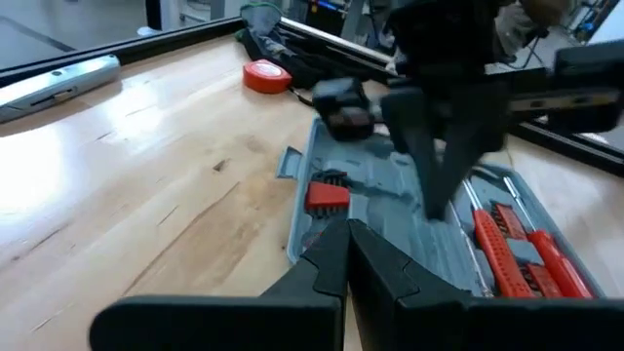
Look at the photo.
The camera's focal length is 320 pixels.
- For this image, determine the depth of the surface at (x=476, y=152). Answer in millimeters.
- ~189 millimeters.
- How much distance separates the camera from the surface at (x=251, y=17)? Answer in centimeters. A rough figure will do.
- ~55 centimeters.
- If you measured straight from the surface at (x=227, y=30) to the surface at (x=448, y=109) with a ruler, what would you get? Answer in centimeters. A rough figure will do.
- ~49 centimeters.
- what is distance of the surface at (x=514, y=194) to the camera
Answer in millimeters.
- ~337 millimeters.
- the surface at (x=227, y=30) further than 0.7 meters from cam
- No.
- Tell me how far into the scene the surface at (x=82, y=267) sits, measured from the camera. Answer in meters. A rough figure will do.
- ~0.19 meters.
